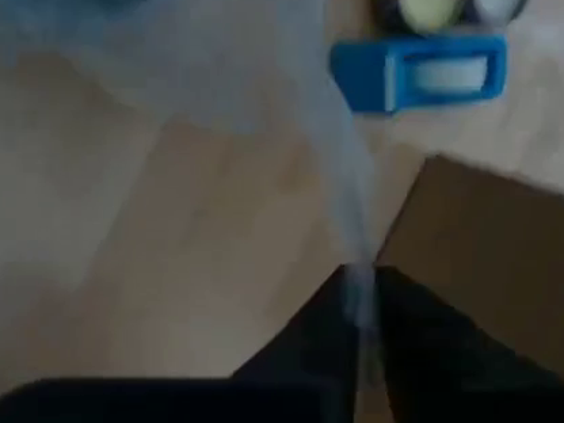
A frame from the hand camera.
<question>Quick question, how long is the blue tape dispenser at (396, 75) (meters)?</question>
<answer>0.122</answer>
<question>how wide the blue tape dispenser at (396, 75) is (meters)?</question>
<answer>0.044</answer>
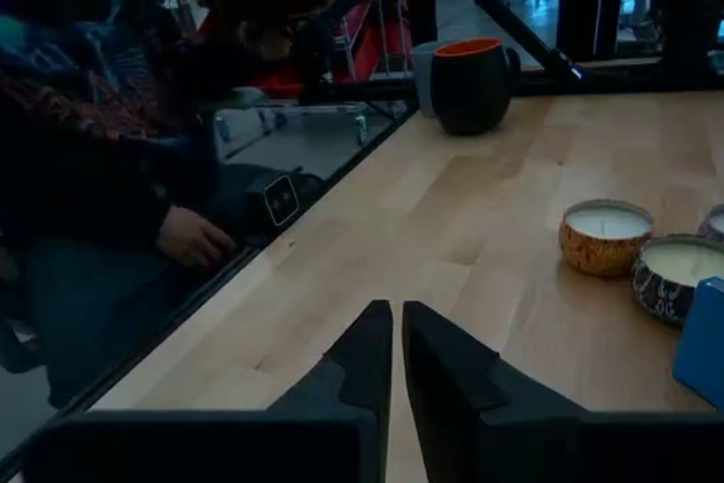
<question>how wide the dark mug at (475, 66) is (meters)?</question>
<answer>0.114</answer>
